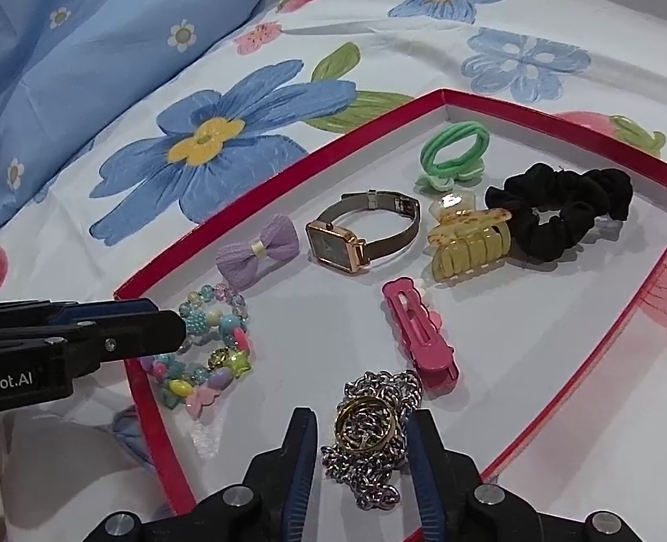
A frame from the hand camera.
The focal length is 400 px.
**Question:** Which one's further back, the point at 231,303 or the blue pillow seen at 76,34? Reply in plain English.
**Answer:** Farther: the blue pillow seen at 76,34

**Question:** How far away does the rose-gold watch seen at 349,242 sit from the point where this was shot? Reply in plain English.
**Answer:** It's about 0.196 m away.

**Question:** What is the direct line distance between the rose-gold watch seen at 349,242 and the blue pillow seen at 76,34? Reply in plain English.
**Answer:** 0.650 m or so.

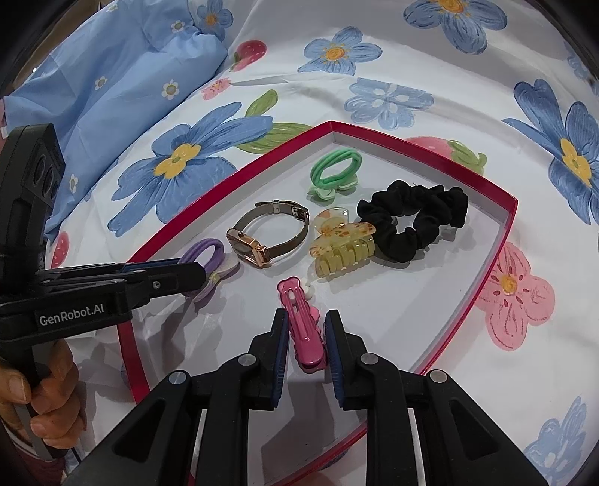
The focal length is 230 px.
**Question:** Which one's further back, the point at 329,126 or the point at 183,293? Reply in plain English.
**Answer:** Farther: the point at 329,126

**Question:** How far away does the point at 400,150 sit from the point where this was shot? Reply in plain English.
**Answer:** It's about 0.188 m away.

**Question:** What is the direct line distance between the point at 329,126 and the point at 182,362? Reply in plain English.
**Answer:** 0.269 m or so.

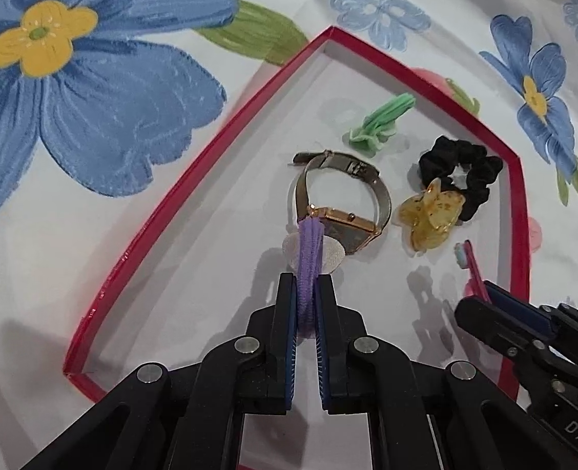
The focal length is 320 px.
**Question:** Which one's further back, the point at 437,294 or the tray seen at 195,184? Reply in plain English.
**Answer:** Farther: the point at 437,294

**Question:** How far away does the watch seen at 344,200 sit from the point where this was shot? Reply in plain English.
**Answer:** It's about 0.182 m away.

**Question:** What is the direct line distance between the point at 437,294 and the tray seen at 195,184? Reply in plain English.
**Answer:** 0.152 m or so.

